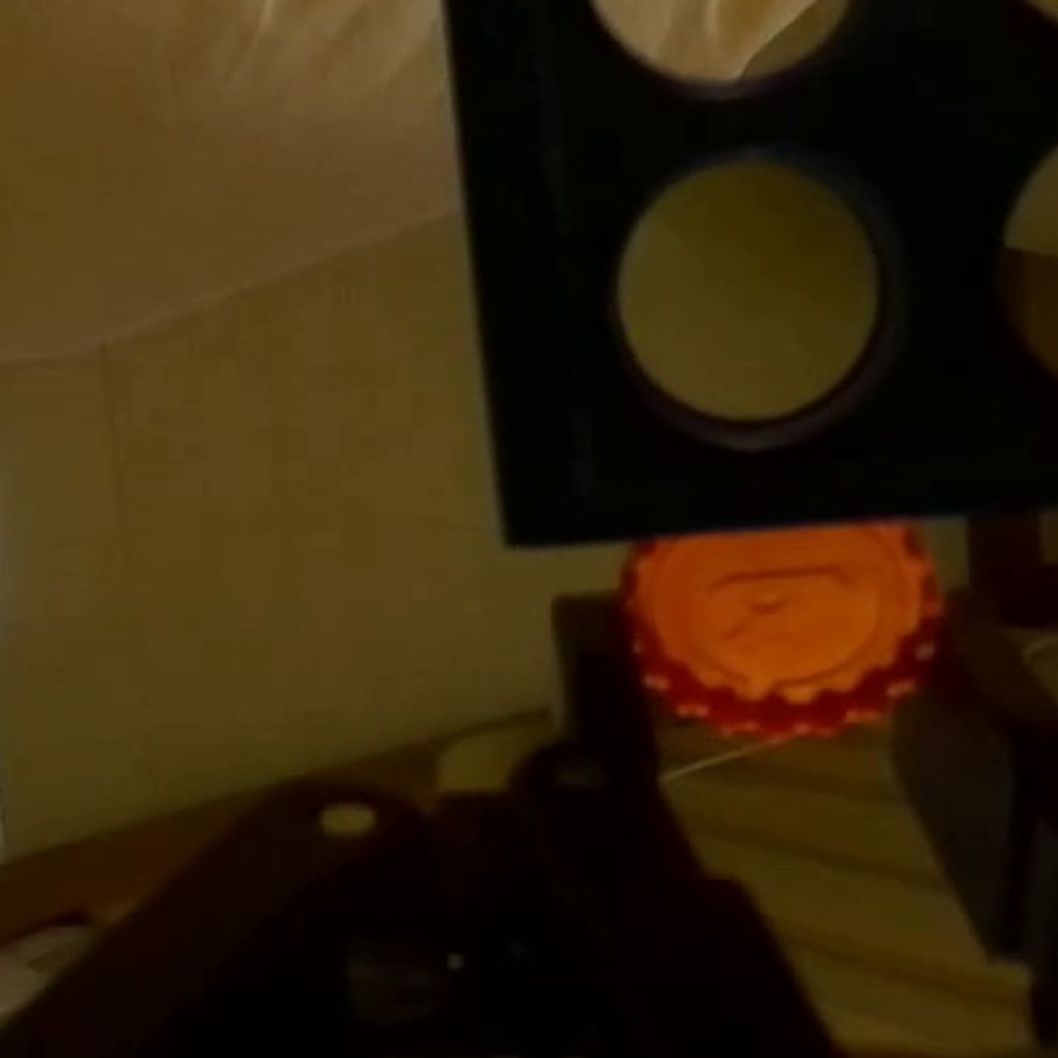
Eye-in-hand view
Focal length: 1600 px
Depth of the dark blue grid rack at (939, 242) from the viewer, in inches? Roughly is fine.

6 in.

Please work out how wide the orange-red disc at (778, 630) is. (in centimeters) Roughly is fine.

2 cm.

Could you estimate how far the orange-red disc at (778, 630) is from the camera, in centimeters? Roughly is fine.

15 cm.

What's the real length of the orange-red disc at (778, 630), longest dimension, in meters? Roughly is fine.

0.03 m.

